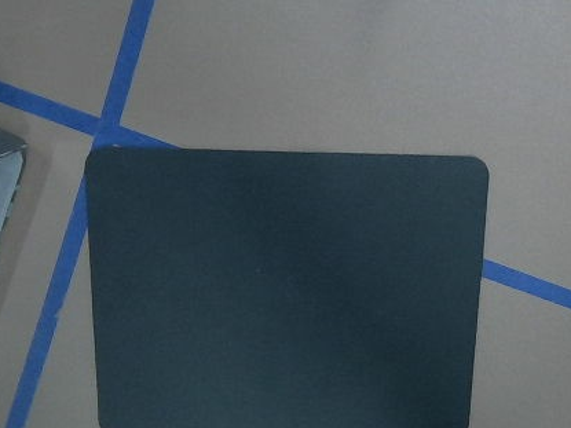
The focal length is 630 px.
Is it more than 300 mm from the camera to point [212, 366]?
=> yes
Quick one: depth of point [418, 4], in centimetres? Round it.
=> 31 cm
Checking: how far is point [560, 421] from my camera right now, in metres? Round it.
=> 0.36 m
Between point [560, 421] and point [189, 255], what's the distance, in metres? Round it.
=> 0.23 m
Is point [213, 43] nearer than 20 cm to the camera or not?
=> no
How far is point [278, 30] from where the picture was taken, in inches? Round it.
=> 13 in
